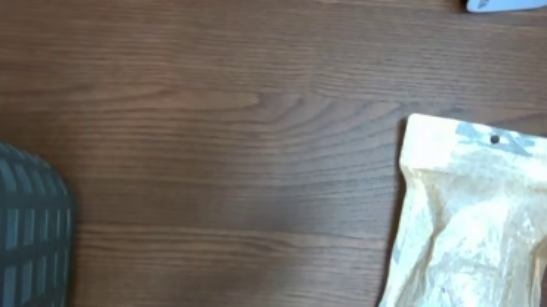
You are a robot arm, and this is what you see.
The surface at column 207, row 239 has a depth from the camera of 16.9 in.
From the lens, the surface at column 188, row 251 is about 16.9 in away.
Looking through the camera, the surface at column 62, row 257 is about 15.2 in away.
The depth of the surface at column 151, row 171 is 17.2 in.
